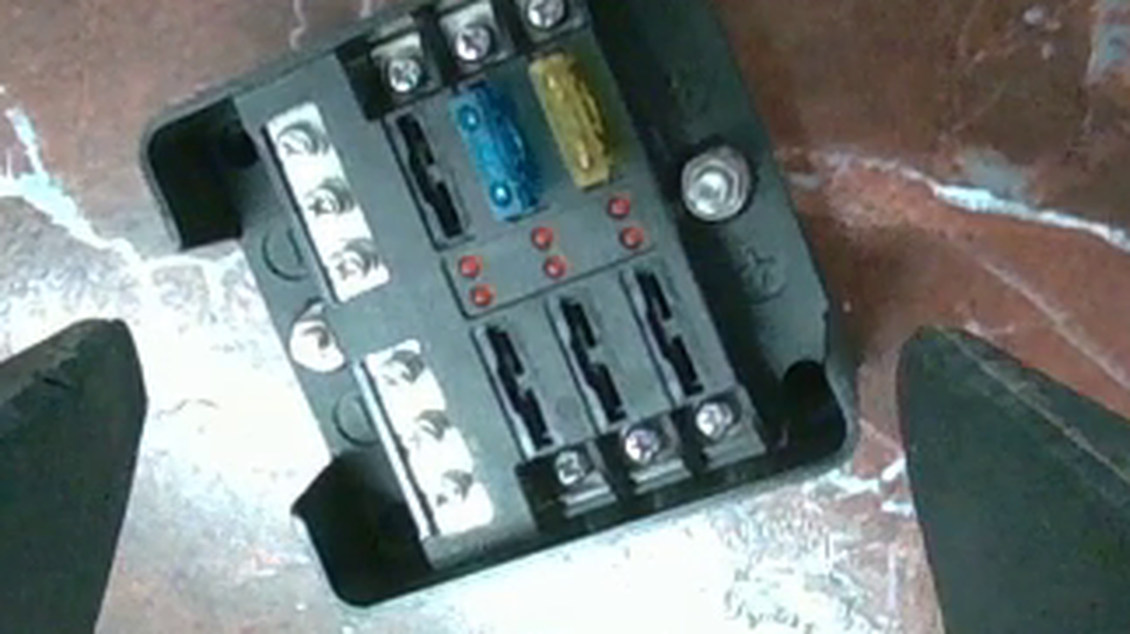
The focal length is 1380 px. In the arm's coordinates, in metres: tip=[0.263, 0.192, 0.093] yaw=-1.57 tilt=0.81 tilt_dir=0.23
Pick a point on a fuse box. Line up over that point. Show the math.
Fuse box: pixel (495, 260)
Where the gripper would land: (580, 267)
Gap right in the image ≈ -0.013 m
Gap up in the image ≈ 0.000 m
Image right, in the arm's axes = (cos(yaw), sin(yaw)) = (cos(-1.57), sin(-1.57)) = (0.001, -1.000)
Image up, in the arm's axes = (-sin(yaw), cos(yaw)) = (1.000, 0.001)
Move = gap right * image right + gap up * image up = -0.013 * (0.001, -1.000) + 0.000 * (1.000, 0.001) = (0.000, 0.013) m
Goal = tip + move = (0.263, 0.192) + (0.000, 0.013) = (0.263, 0.205) m
Distance to move = sqrt(0.000^2 + 0.013^2) = 0.013 m
Lined up before the move (within 0.02 m)? 0.013 < 0.02, so yes
